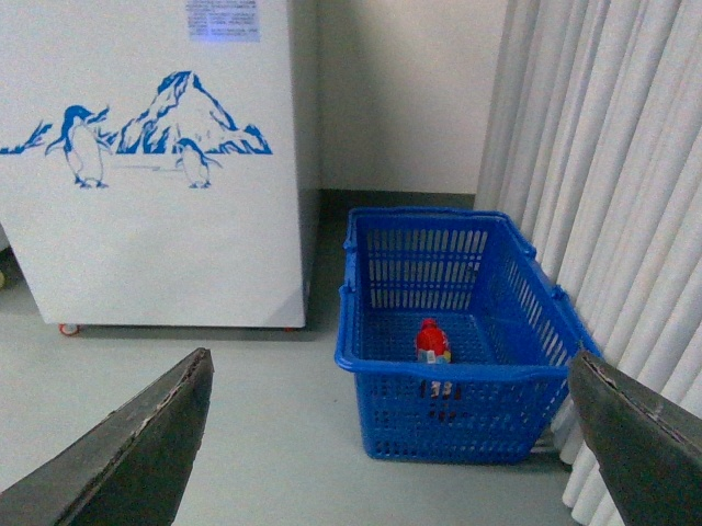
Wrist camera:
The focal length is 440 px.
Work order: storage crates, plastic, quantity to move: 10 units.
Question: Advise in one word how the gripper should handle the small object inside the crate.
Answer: Gently

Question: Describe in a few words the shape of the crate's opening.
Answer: Roughly rectangular

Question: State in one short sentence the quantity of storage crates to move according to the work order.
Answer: The work order says to move 10 units.

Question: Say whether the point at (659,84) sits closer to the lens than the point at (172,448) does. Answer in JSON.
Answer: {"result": false}

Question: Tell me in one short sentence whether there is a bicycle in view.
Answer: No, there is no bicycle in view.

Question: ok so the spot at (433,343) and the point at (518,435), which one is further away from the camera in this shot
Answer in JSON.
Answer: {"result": "spot at (433,343)"}

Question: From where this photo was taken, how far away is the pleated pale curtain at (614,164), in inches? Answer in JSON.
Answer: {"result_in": 20.9}

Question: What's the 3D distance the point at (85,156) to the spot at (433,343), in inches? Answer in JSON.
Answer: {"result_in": 27.2}

